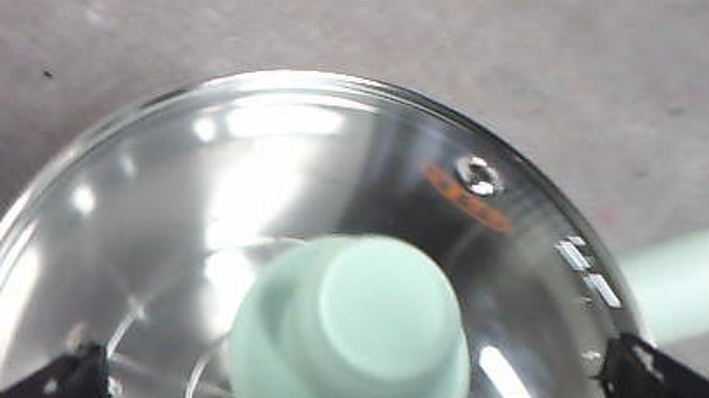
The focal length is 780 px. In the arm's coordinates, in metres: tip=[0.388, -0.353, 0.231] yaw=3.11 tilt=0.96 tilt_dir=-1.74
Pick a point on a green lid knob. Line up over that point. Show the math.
Green lid knob: pixel (350, 355)
Where the gripper would land: (348, 393)
Error right in the picture ≈ -0.001 m
Error up in the picture ≈ 0.005 m
Picture right, in the arm's axes = (cos(yaw), sin(yaw)) = (cos(3.11), sin(3.11)) = (-1.000, 0.032)
Picture up, in the arm's axes = (-sin(yaw), cos(yaw)) = (-0.032, -1.000)
Move = error right × picture right + error up × picture up = -0.001 × (-1.000, 0.032) + 0.005 × (-0.032, -1.000) = (0.001, -0.005) m
Goal = tip + move = (0.388, -0.353) + (0.001, -0.005) = (0.389, -0.358) m
Distance to move = √(0.001² + (-0.005)²) = 0.005 m
Lined up already (within 0.02 m)? 0.005 < 0.02, so yes
